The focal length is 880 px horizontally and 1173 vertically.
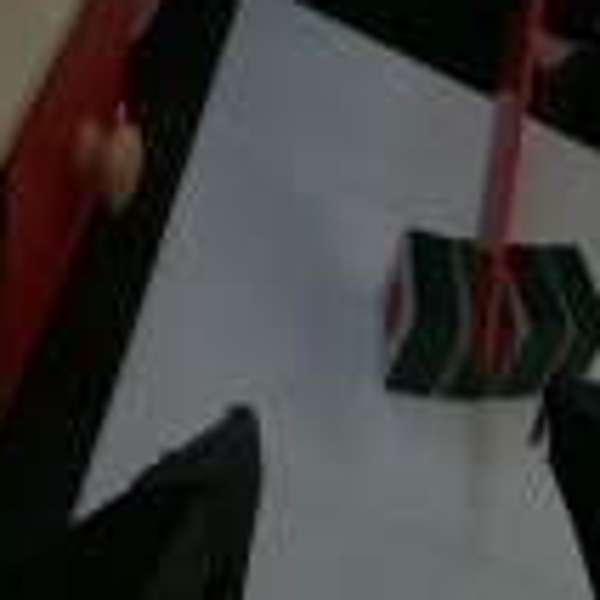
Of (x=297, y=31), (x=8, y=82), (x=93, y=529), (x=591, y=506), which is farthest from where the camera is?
(x=297, y=31)

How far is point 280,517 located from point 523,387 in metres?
0.120

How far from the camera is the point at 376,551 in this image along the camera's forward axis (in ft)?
1.086

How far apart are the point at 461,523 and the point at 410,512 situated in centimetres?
2.2

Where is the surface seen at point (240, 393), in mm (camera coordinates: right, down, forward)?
(-23, 28, 352)

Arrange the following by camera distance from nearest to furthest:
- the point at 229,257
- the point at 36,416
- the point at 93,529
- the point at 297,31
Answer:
1. the point at 93,529
2. the point at 36,416
3. the point at 229,257
4. the point at 297,31

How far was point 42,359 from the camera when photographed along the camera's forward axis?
34.0 cm

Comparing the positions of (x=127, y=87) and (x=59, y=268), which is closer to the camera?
(x=59, y=268)

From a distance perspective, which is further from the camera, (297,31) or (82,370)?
(297,31)

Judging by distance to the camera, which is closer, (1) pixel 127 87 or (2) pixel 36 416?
(2) pixel 36 416

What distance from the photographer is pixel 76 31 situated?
293 mm

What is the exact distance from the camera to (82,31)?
11.79 inches

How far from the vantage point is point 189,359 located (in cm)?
35.4

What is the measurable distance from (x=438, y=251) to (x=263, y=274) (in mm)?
78

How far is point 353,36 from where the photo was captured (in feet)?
1.606

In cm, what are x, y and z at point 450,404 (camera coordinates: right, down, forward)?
(6.5, 3.4, 37.5)

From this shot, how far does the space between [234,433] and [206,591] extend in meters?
0.021

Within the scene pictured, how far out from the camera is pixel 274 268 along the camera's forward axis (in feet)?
1.278

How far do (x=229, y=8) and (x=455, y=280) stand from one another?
193 millimetres

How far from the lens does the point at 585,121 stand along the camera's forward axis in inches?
20.09

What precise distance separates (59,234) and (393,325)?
136 millimetres

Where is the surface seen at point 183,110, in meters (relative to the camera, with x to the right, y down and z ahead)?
(-0.055, -0.068, 0.427)

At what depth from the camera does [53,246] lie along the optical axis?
33.6 cm
